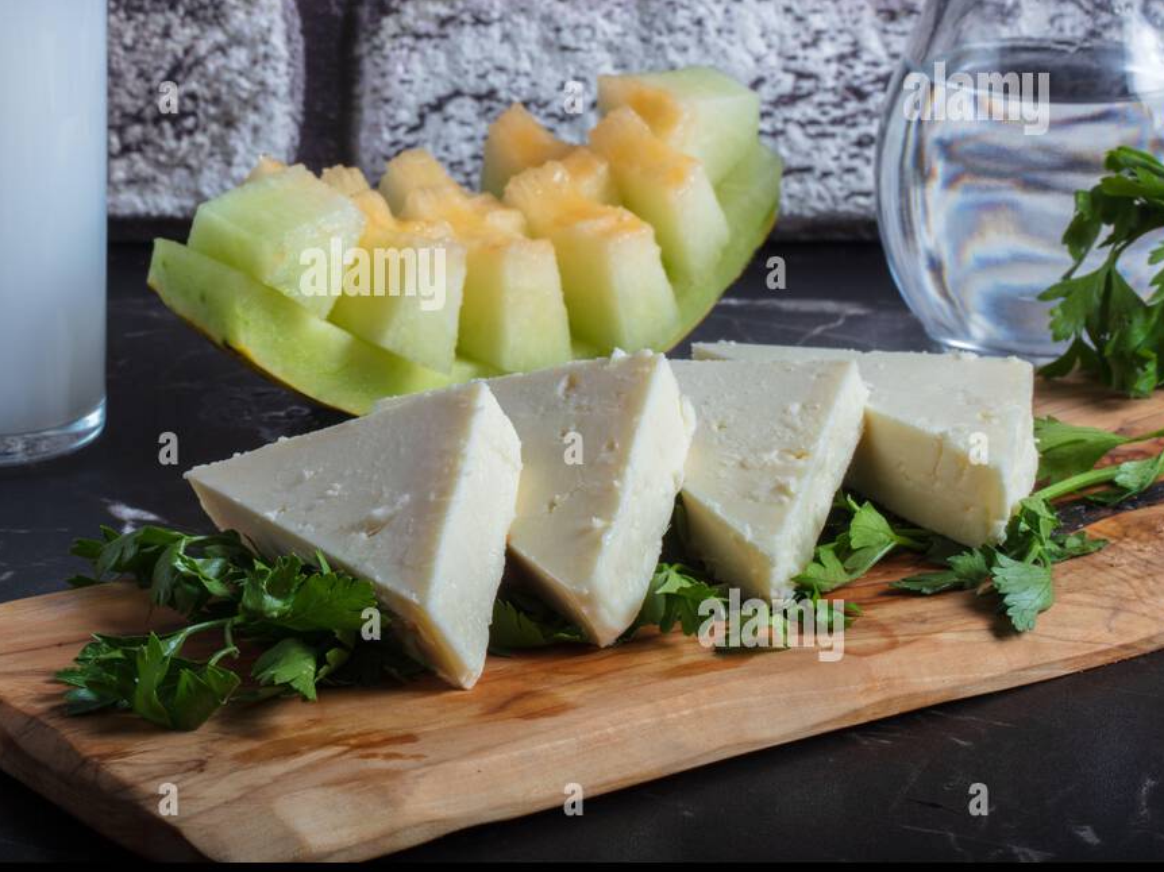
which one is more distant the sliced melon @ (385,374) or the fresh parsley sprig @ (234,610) the sliced melon
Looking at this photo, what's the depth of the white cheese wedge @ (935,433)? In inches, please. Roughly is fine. Estimated at 31 inches.
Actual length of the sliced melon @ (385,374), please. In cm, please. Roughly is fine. Maybe 15 centimeters.
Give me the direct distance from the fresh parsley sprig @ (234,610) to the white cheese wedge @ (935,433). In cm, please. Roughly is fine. Roughly 17 centimeters.
